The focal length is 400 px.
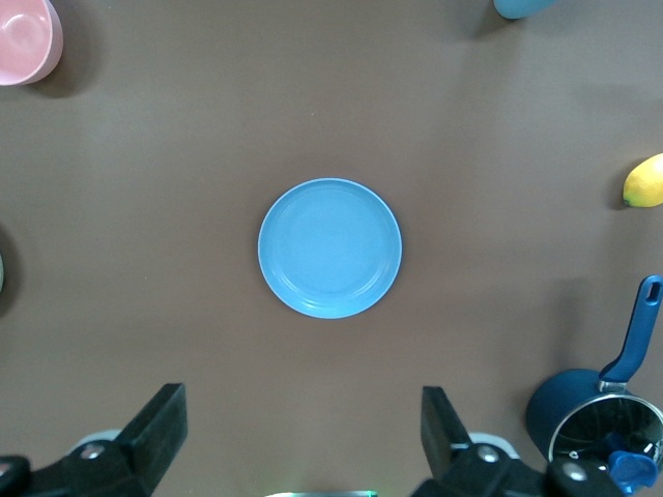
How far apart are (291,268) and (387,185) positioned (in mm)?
182

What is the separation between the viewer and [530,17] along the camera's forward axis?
523mm

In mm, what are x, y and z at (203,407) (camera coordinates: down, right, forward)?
(251, -209, 637)

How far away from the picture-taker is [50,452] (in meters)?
0.653

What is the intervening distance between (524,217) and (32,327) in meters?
0.756

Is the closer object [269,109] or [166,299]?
[269,109]

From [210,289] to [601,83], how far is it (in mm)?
619

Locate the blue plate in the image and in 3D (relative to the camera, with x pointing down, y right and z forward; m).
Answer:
(328,246), at (-0.005, -0.008, 0.578)

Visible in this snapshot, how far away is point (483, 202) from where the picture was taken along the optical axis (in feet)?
1.875

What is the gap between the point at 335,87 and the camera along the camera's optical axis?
53.9 centimetres

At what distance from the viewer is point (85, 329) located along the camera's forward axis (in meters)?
0.609

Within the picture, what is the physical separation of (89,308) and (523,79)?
70.6 cm

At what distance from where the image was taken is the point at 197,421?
2.107 feet

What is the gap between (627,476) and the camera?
1.712 feet

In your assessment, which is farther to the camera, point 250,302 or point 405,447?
point 405,447

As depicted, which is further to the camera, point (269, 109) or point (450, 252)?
point (450, 252)

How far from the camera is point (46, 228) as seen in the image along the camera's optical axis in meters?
0.576

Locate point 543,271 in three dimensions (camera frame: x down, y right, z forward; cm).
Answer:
(3.2, 31.1, 59.3)
